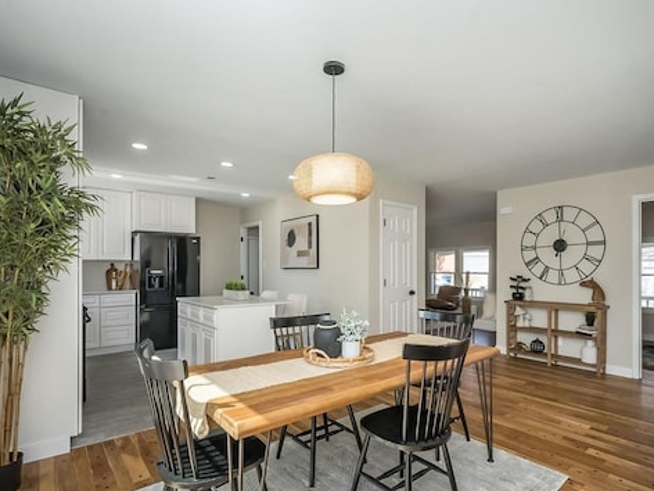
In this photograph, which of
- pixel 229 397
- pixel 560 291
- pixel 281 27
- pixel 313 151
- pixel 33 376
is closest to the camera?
pixel 229 397

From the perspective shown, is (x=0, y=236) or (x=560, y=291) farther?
(x=560, y=291)

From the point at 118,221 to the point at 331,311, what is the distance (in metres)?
3.31

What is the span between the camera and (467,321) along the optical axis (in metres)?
2.73

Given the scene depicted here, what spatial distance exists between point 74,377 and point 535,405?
3725 mm

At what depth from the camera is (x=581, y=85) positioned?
7.83 ft

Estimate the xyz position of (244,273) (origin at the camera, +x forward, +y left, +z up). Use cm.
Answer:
(726, 155, -56)

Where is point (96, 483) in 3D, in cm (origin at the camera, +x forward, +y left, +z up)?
(217, 132, -137)

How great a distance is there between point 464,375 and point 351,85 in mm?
3487

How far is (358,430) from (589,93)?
278 cm

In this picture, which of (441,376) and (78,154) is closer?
(441,376)

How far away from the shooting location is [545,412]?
311 cm

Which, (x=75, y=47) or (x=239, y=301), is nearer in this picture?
(x=75, y=47)

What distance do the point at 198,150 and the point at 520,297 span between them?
4.49 meters

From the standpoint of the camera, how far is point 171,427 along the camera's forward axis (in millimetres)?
1476

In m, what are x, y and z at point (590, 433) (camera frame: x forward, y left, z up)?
(2.68, -2.01, -1.43)

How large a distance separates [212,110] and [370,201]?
2.35 metres

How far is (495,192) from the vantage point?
567 cm

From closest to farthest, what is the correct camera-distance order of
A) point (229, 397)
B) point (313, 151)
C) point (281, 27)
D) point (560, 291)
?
1. point (229, 397)
2. point (281, 27)
3. point (313, 151)
4. point (560, 291)

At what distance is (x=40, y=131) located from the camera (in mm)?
2171

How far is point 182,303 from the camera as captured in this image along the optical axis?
4599mm

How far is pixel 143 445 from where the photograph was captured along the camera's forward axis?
104 inches

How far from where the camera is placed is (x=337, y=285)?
517cm
